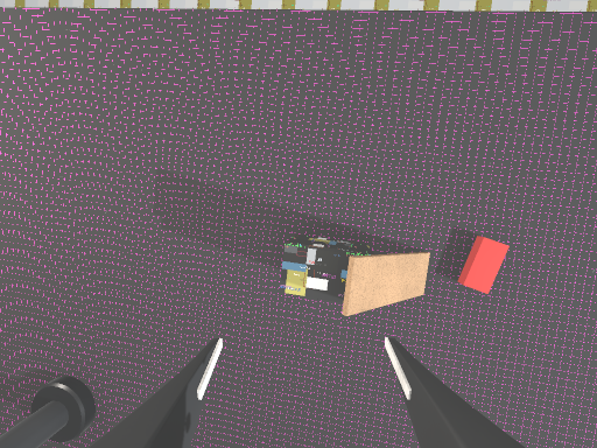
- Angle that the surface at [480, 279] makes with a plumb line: 90 degrees
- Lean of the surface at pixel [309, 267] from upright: 90 degrees
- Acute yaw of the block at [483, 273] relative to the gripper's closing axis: 69 degrees
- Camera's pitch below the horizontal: 81 degrees
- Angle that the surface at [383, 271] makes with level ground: 49 degrees
